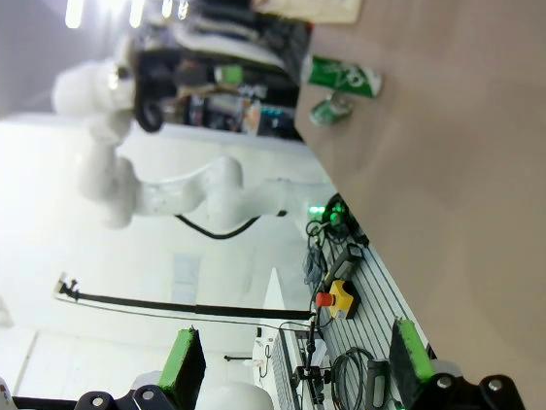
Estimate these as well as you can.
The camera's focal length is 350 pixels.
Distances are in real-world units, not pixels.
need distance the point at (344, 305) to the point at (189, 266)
Approx. 150.4 centimeters
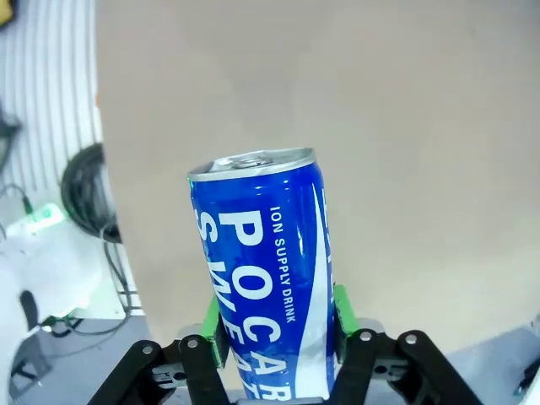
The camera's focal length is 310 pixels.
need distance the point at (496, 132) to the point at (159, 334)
Approx. 45.0 centimeters
